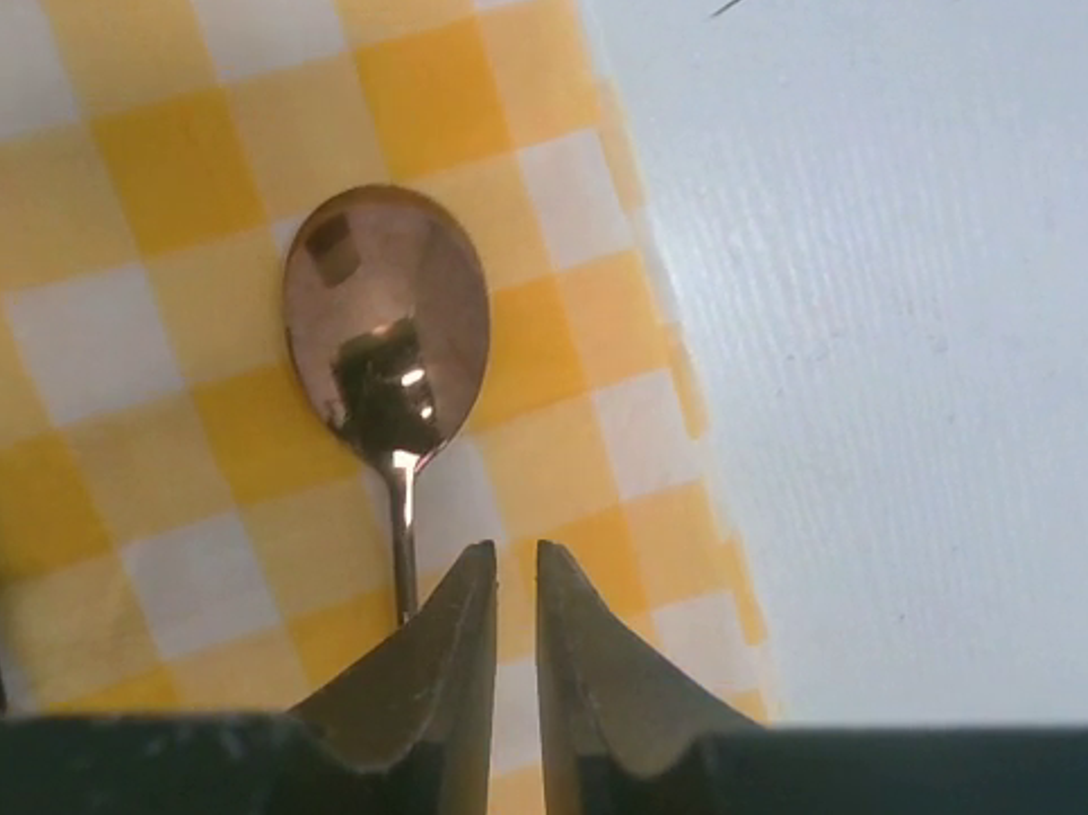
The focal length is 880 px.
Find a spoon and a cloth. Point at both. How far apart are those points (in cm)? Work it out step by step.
Spoon: at (387, 301), depth ≈ 17.2 cm
Cloth: at (75, 116), depth ≈ 15.8 cm
Offset in the image plane ≈ 6.3 cm
Depth offset = 17.2 − 15.8 = 1.4 cm
Total distance = √(offset in the image plane² + depth offset²) = √(6.3² + 1.4²) = 6.5 cm
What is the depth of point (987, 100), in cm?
19.6
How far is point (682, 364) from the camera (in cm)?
19.1
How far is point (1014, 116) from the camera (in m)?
0.198
